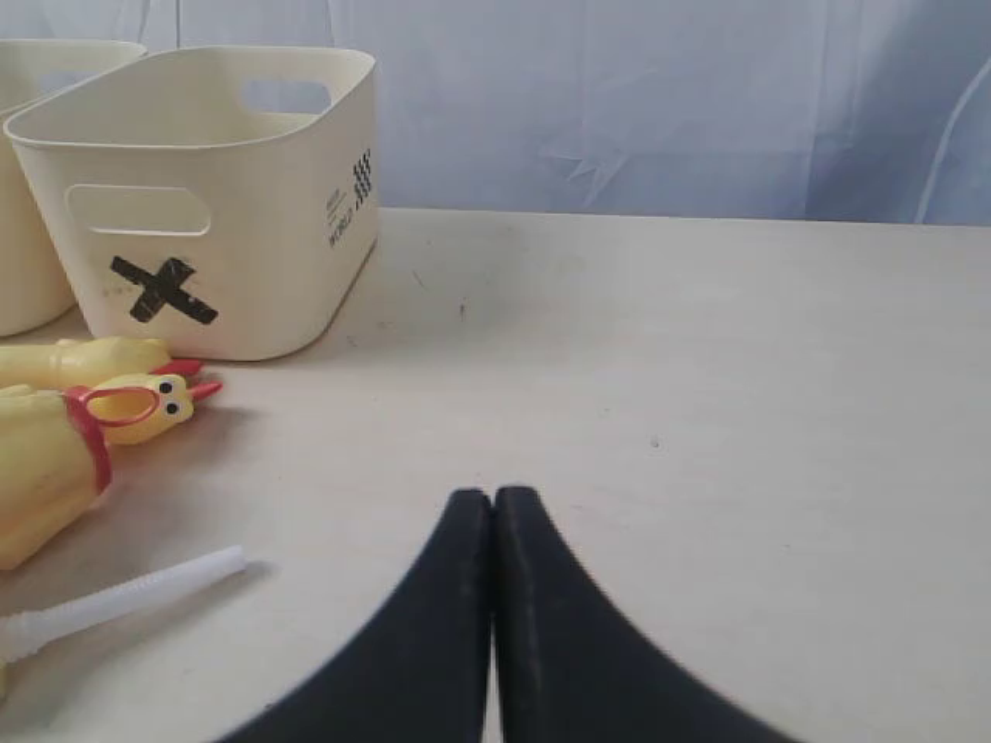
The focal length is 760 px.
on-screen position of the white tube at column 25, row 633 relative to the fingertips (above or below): below
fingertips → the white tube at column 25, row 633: 26.6 centimeters
